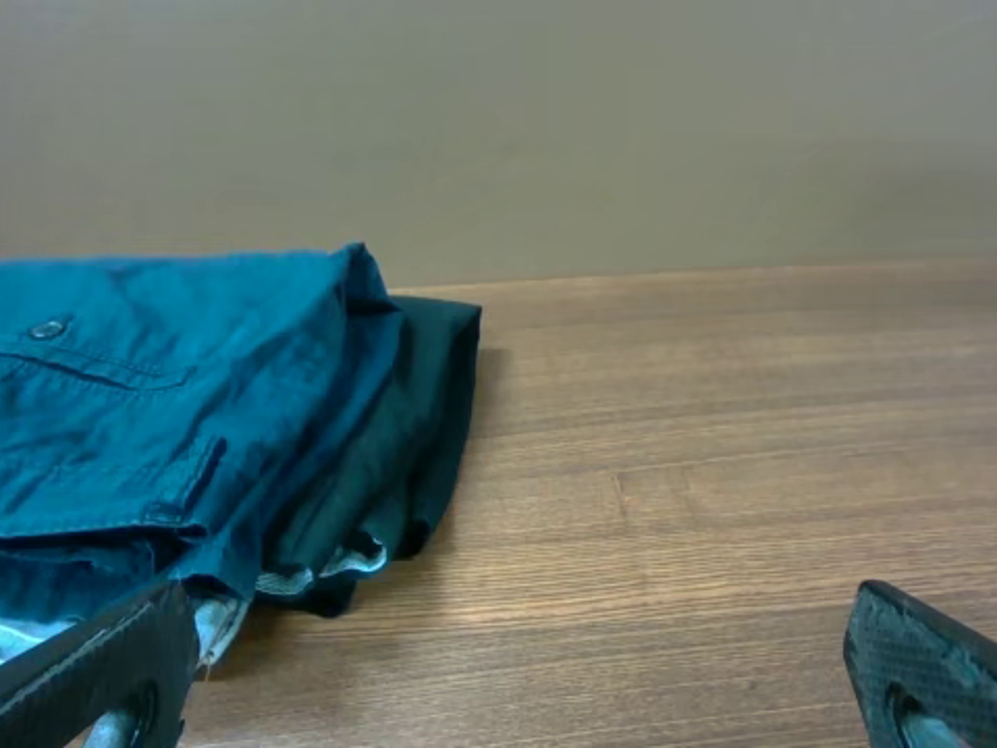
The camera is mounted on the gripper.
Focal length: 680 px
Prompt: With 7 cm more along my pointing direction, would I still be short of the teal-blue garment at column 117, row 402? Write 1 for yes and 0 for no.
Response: 1

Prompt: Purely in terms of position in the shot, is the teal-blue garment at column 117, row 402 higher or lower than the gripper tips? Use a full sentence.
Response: The teal-blue garment at column 117, row 402 is higher in the shot.

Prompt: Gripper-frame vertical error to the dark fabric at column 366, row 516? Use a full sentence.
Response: The up/down move of the end effector in its own frame that lines it up with the dark fabric at column 366, row 516 is 10.8 cm down.

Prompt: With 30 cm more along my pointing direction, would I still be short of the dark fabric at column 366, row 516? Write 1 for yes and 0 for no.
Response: 0

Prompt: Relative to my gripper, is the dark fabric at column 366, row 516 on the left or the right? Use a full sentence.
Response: Relative to the gripper, the dark fabric at column 366, row 516 is on the left.

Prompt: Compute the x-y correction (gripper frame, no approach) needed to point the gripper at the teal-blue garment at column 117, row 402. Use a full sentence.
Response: The sideways and vertical offset from the gripper's axis to the teal-blue garment at column 117, row 402 is 17.5 cm left and 6.4 cm down.

